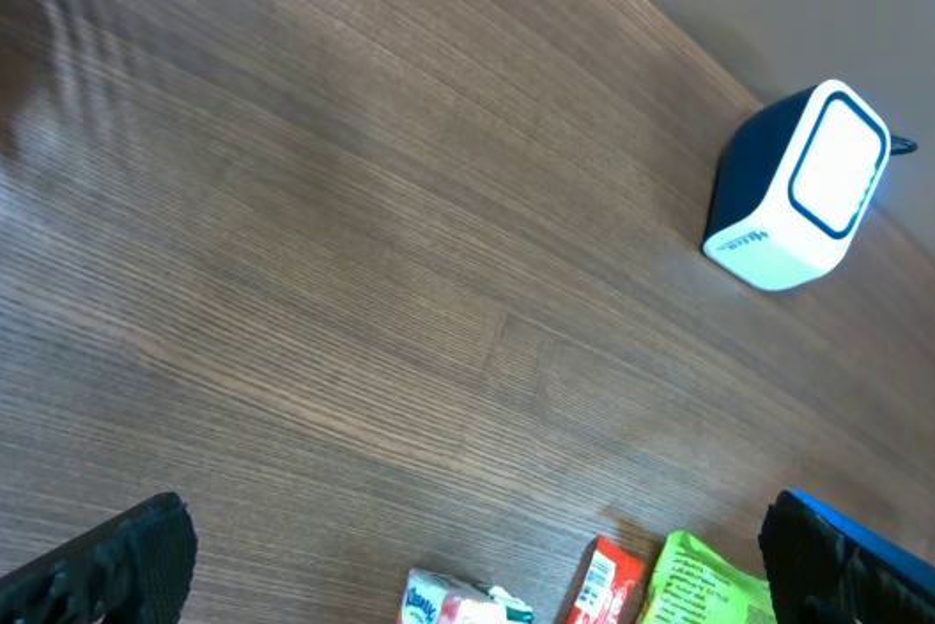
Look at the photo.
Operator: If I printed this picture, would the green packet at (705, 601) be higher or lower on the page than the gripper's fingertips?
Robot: Lower
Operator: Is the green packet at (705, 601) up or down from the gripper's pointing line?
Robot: Down
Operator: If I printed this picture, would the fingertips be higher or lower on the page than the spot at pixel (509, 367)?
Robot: Lower
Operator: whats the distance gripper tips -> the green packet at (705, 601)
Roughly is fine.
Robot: Approximately 31 centimetres
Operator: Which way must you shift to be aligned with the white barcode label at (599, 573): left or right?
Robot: Right
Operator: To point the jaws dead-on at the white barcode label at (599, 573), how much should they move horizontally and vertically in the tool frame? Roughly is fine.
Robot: 7 centimetres to the right and 21 centimetres down
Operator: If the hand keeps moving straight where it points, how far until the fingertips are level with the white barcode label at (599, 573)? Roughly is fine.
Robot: Approximately 16 centimetres
